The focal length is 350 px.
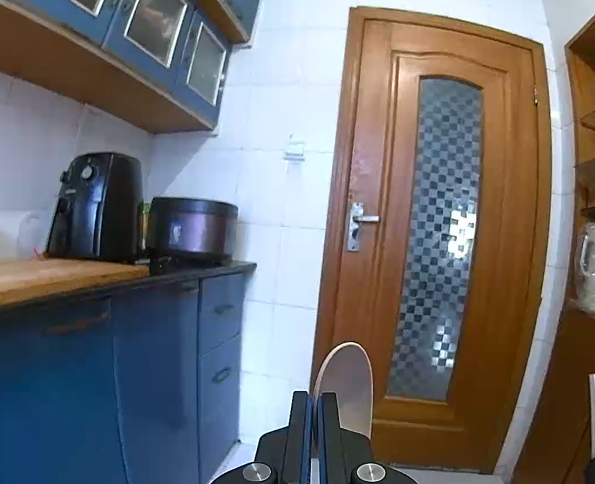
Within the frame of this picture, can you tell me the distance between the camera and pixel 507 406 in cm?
114.7

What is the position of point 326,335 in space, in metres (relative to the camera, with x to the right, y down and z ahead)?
(0.110, 0.353, 1.308)

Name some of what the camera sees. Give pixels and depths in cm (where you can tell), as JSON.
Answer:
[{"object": "pale spoon", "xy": [345, 375], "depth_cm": 12.7}, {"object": "wooden counter", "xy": [10, 283]}, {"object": "cooker", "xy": [193, 227], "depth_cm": 109.3}, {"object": "wooden door", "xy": [439, 237], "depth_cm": 125.1}, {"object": "black air fryer", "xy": [98, 209], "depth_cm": 76.7}]

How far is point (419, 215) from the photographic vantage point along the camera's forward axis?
1264 millimetres

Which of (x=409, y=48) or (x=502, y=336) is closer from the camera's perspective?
(x=502, y=336)

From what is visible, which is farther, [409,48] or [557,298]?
[409,48]

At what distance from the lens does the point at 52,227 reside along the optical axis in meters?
0.710

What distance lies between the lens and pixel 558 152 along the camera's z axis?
114.1 cm

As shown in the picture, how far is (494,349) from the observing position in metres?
1.180

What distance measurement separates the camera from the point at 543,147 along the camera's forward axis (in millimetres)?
1157

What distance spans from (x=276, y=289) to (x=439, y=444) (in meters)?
0.939

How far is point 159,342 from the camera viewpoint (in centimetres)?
76.7

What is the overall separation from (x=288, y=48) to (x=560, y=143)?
119.1 centimetres

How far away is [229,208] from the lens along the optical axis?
45.73 inches

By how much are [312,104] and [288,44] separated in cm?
33.0

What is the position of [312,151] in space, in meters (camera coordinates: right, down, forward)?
(0.054, -0.350, 1.341)

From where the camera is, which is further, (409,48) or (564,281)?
(409,48)

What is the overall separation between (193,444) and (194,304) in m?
0.455
